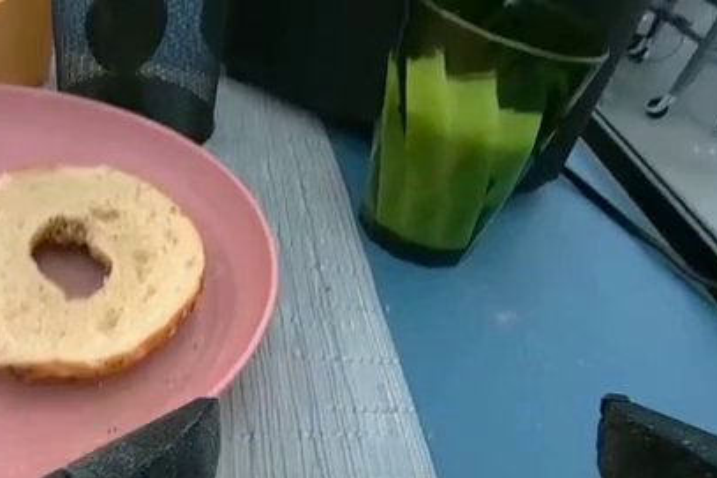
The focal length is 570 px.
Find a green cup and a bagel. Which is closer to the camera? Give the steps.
Green cup: at (494, 62), depth ≈ 21.7 cm
Bagel: at (39, 334), depth ≈ 17.4 cm
Depths: 17.4 < 21.7
Closer to the camera: bagel
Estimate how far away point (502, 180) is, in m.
0.254
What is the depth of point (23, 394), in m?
0.175
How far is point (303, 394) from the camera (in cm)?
20.9
